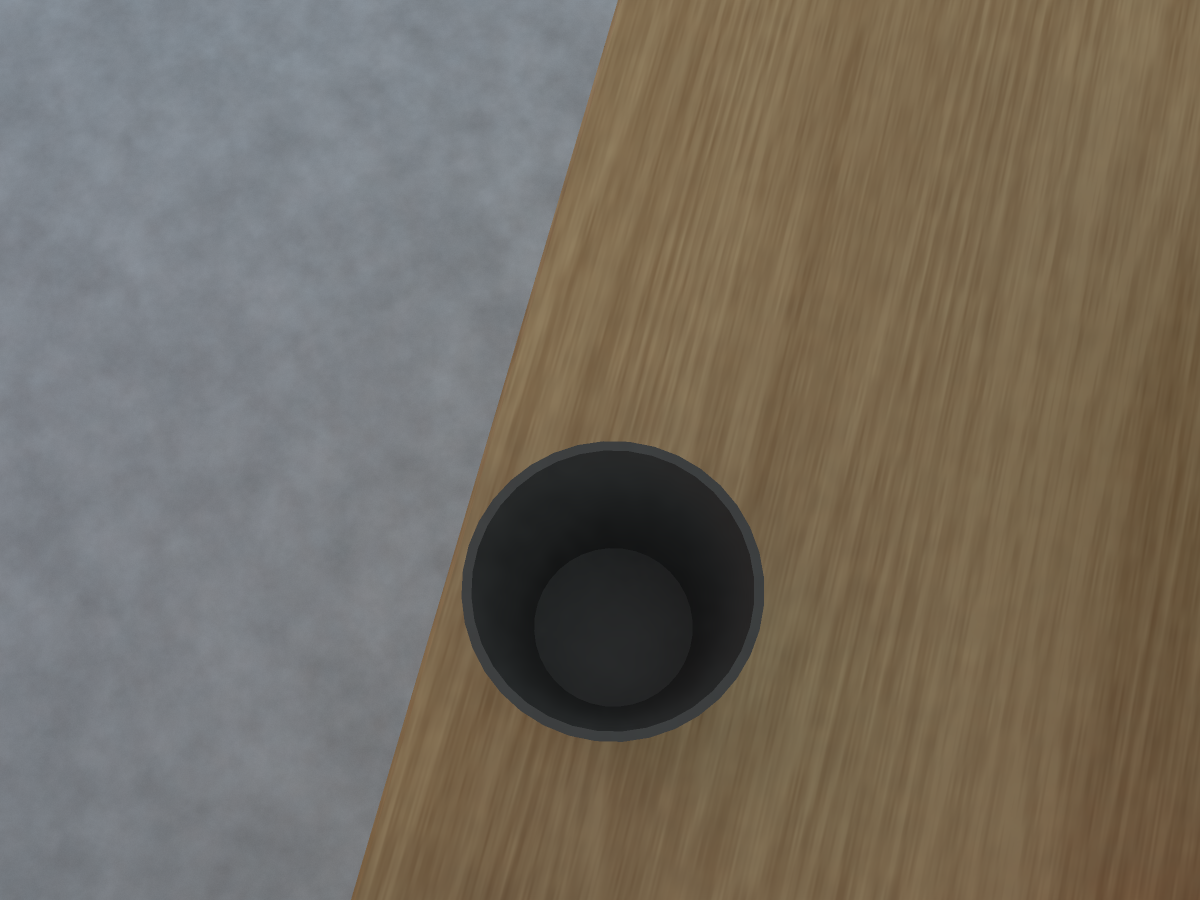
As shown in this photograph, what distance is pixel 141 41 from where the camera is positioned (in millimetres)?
1418

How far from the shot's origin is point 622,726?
0.415 metres

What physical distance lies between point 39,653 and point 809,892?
978 mm

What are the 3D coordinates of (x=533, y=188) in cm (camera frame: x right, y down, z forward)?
(-6.7, -26.3, 137.0)

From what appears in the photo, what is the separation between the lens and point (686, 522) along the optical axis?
0.454 metres

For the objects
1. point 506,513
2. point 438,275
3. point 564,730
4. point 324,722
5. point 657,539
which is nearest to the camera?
point 564,730

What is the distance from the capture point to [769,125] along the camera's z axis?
554 millimetres

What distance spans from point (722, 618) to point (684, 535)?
3.2cm

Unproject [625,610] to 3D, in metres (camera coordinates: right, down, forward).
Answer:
(0.009, 0.059, 0.500)

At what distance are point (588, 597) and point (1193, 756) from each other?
0.225 metres

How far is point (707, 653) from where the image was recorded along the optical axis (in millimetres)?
458

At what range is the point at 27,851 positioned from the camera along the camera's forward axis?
47.70 inches

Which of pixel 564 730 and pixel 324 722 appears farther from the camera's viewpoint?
pixel 324 722

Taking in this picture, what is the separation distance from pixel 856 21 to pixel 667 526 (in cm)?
24.1

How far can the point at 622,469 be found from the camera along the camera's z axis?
0.436 meters

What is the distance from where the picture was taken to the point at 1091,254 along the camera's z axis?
53.8 centimetres

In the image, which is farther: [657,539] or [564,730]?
[657,539]

